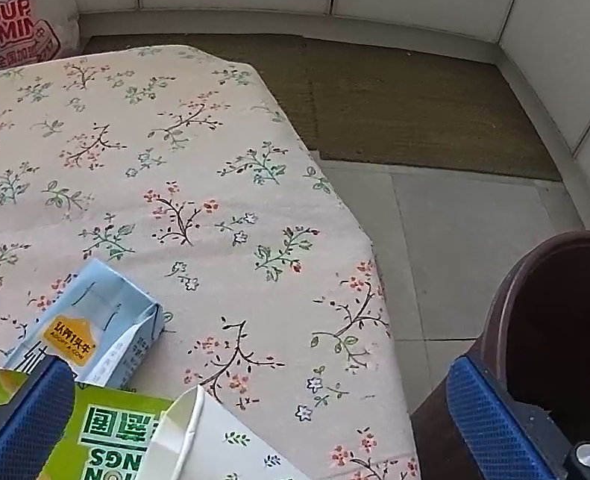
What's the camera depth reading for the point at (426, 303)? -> The depth is 61 cm.
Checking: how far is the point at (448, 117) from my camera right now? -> 87 cm.
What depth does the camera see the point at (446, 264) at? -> It's 65 cm away.
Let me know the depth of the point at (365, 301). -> The point at (365, 301) sits about 29 cm away.
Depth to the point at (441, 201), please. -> Looks like 72 cm.
